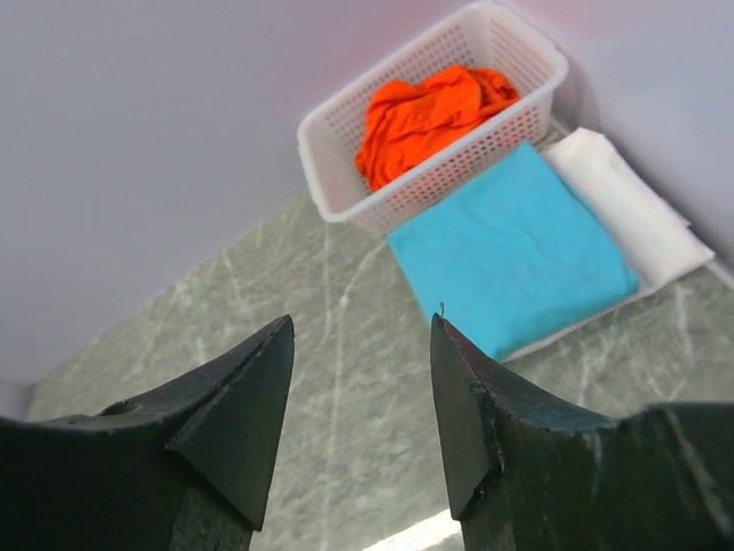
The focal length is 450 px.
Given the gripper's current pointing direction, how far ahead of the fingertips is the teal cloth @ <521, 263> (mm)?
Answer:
231mm along the approach axis.
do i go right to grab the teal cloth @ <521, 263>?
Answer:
Yes.
